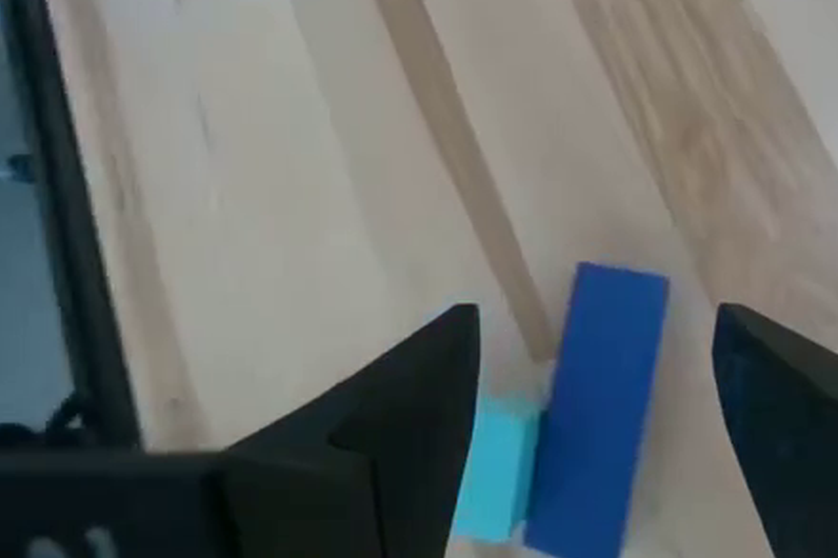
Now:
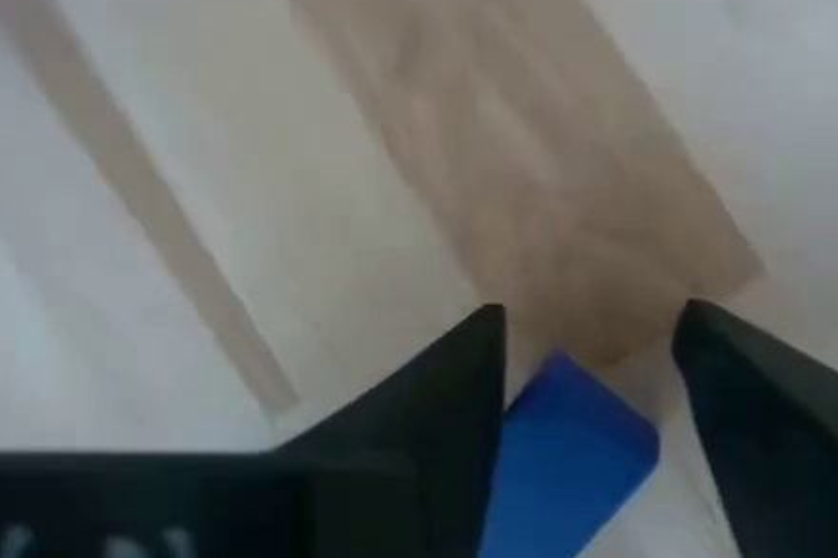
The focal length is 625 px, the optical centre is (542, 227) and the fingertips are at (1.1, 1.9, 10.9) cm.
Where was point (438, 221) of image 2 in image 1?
[690, 248]
